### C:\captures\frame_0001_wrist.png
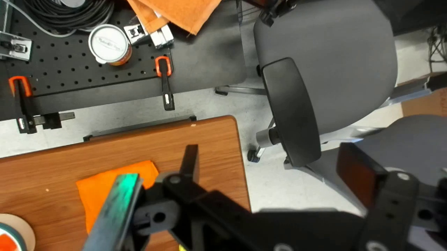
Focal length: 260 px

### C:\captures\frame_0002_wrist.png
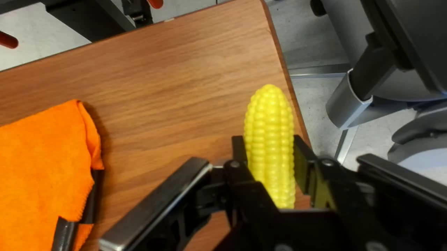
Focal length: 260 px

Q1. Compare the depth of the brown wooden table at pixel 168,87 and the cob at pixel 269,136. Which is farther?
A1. The brown wooden table.

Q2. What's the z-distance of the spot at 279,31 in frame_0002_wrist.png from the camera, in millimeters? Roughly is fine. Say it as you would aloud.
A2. One thousand twenty-one millimetres.

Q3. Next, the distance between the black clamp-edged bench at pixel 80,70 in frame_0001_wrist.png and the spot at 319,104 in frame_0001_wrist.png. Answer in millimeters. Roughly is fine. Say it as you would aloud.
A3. Six hundred eighty-seven millimetres.

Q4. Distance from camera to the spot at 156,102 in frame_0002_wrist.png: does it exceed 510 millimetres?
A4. No.

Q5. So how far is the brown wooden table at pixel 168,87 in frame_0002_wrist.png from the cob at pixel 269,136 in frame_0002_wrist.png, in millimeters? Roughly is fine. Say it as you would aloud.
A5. One hundred thirty-four millimetres.

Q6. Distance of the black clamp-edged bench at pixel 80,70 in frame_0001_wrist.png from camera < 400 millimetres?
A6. No.

